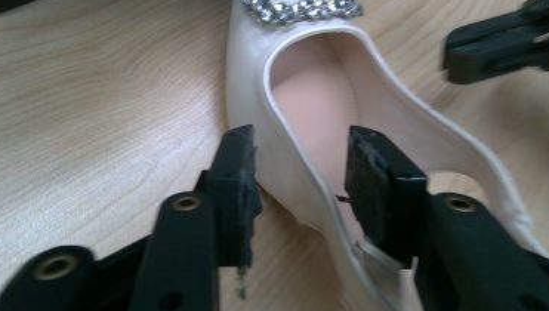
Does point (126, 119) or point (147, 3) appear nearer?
point (126, 119)

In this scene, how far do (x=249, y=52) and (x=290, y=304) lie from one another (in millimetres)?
112

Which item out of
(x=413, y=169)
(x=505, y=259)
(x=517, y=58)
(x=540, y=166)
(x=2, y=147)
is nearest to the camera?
(x=505, y=259)

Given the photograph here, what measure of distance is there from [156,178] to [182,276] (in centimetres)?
9.7

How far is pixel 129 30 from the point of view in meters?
0.159

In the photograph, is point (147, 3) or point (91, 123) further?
point (147, 3)

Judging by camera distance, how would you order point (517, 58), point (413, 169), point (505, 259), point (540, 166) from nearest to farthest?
1. point (505, 259)
2. point (413, 169)
3. point (517, 58)
4. point (540, 166)

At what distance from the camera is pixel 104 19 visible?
156 millimetres

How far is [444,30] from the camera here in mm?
255

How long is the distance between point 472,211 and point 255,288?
10.2 cm

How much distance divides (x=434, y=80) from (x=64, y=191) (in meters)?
0.235

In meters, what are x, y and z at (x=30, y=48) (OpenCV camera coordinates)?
(-0.109, -0.048, 0.139)

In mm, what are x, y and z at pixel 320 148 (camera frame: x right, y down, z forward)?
(24, -4, 173)

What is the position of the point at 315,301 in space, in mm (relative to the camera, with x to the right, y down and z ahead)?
(19, 68, 151)

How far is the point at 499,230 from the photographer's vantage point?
6.2cm

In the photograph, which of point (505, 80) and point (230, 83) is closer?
point (230, 83)

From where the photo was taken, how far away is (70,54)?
0.475 feet

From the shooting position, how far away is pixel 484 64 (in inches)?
6.58

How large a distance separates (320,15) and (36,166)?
0.450 feet

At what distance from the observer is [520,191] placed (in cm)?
22.7

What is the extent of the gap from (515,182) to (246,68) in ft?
0.700

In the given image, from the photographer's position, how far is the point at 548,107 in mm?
273

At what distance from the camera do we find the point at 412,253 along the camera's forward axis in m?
0.082
